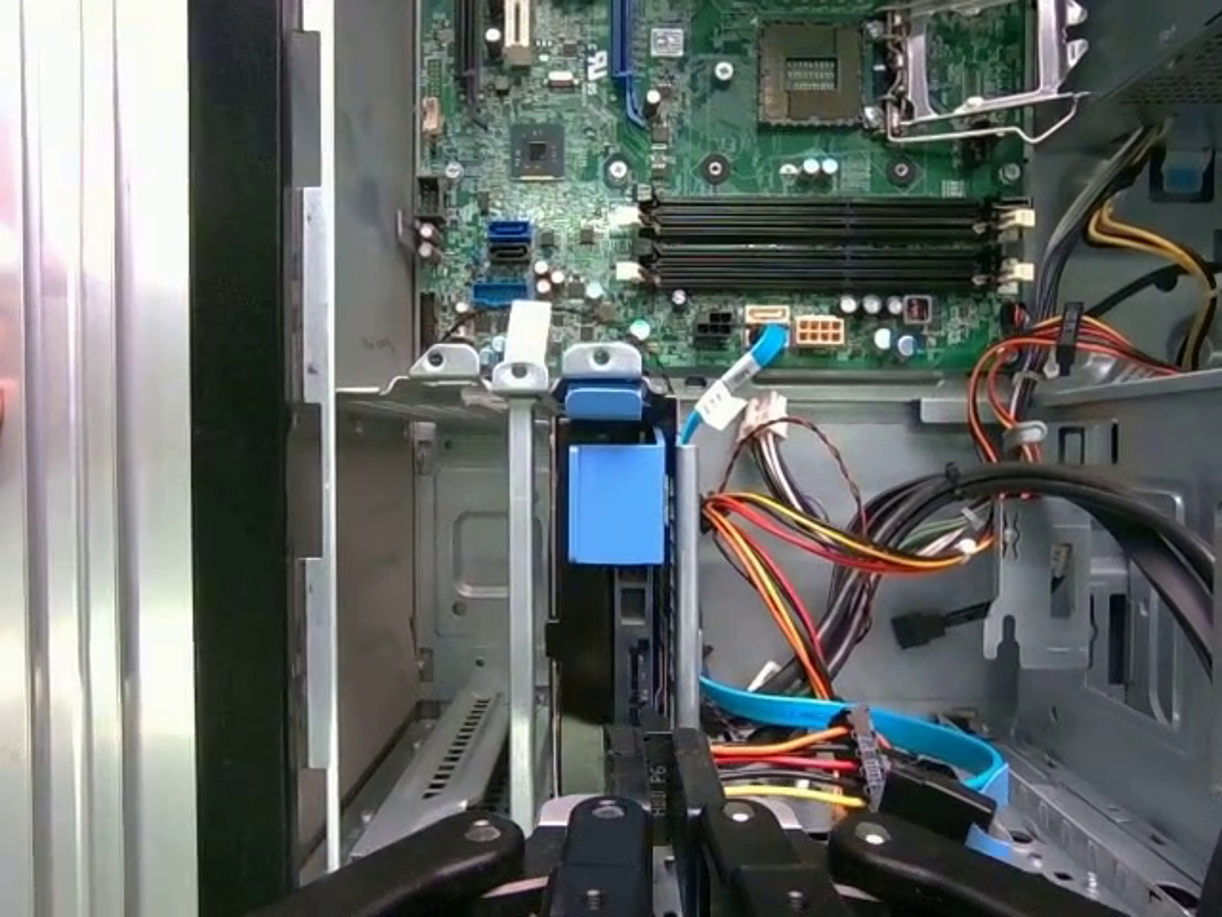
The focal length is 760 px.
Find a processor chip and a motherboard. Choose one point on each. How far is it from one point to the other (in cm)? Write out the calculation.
Processor chip: at (808, 62), depth ≈ 30.2 cm
Motherboard: at (676, 170), depth ≈ 30.4 cm
Difference across the image ≈ 6.9 cm
Depth difference = 30.4 - 30.2 = 0.2 cm
Distance = √(difference across the image² + depth difference²) = √(6.9² + 0.2²) = 6.9 cm
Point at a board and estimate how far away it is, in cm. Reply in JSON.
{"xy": [548, 153], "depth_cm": 30.2}
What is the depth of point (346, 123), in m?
0.238
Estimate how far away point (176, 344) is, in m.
0.325
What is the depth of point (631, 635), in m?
0.172
